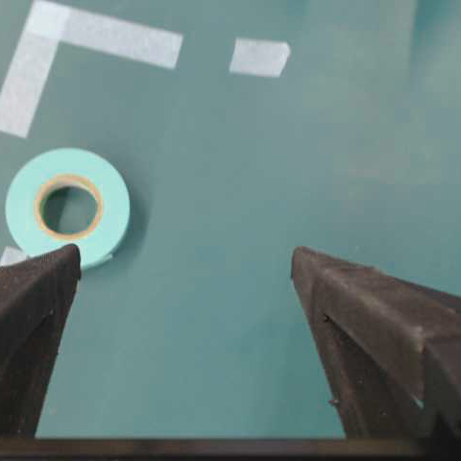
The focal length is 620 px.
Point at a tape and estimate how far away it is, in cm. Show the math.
Location: (59, 168)
Endpoints: (9, 192), (127, 219)
Span in the image = √((127 − 9)² + (219 − 192)²) = 121 px
Actual span ≈ 5.4 cm
Distance = focal length × actual span / span in the image = 620 × 5.4 / 121 = 27.7 cm
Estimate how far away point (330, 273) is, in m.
0.128
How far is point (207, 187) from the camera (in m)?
0.291
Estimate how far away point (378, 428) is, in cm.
11.6
